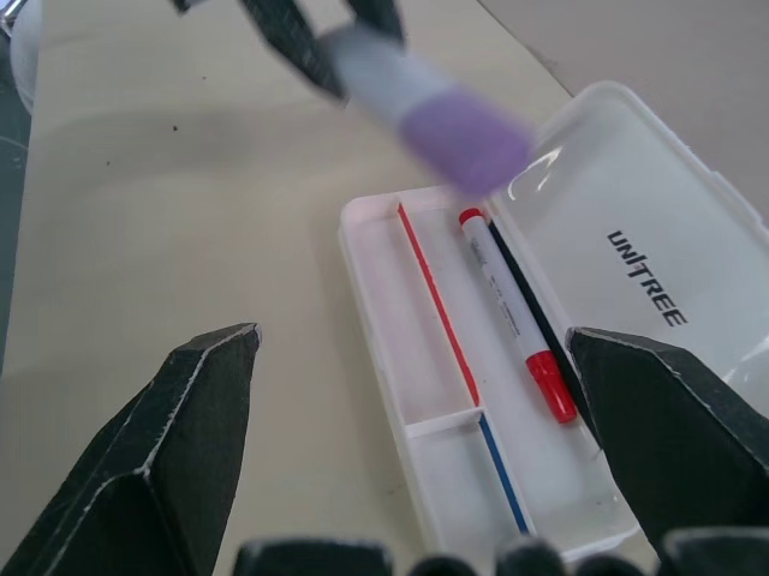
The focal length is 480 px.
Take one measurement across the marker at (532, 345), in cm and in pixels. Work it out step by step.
Real span ≈ 12.5 cm
Edge pixels: (468, 209), (569, 421)
Span in the image = √((569 − 468)² + (421 − 209)²) = 235 px
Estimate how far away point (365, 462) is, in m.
0.211
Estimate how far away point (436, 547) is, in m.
0.191
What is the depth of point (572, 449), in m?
0.211
